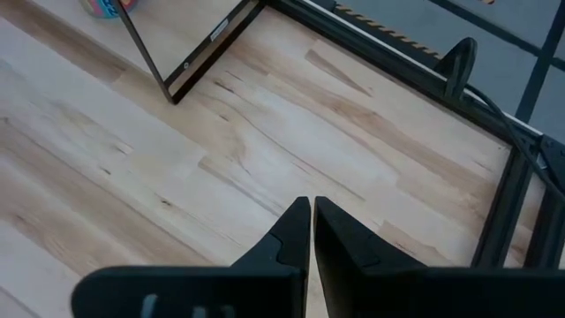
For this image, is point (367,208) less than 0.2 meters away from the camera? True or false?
False.

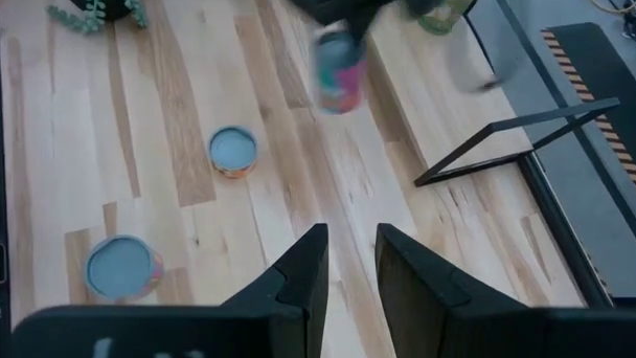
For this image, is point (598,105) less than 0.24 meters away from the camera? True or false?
False.

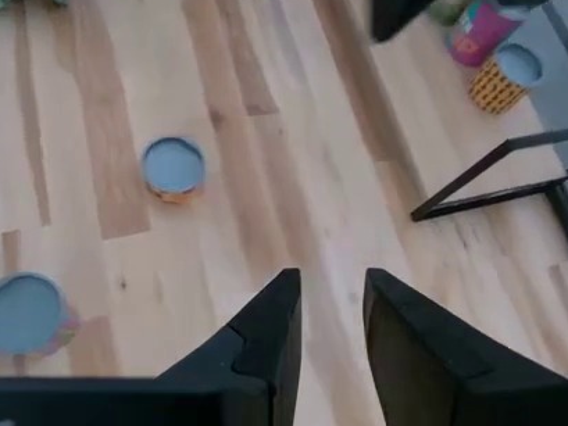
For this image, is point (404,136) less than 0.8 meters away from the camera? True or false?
True.

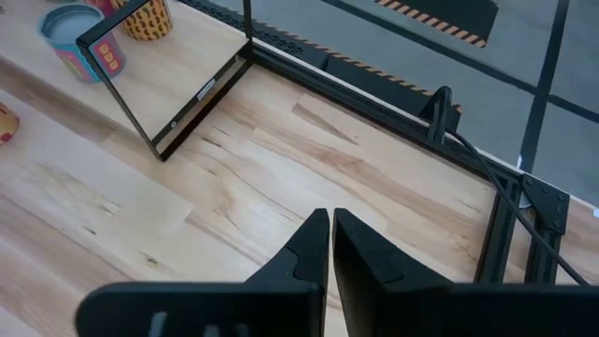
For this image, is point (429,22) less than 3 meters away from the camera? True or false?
True.

